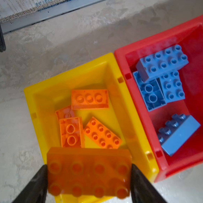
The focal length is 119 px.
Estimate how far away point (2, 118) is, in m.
0.226
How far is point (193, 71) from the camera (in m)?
0.173
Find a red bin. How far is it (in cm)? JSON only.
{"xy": [185, 164], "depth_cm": 17.4}
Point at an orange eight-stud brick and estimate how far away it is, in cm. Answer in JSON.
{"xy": [90, 182], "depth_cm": 8.3}
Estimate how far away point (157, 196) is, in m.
0.064
